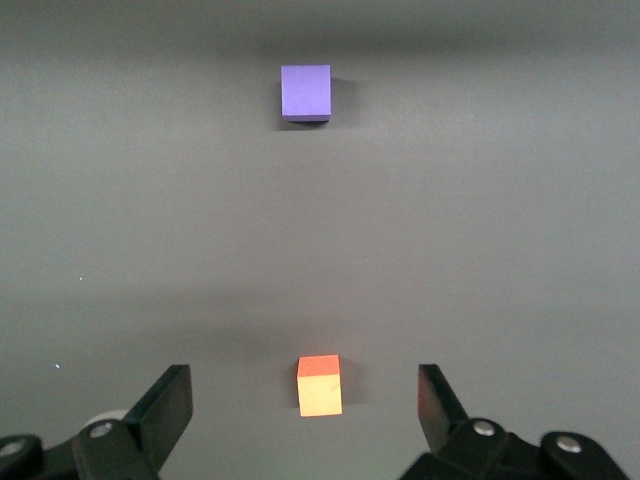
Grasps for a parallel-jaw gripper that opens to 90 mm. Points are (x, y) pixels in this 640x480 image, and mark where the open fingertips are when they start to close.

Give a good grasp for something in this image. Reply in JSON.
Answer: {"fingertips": [[293, 385], [346, 381]]}

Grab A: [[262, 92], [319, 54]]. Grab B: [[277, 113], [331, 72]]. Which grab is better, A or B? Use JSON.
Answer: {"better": "B", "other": "slips"}

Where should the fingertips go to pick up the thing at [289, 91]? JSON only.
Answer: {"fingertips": [[276, 96], [336, 96]]}

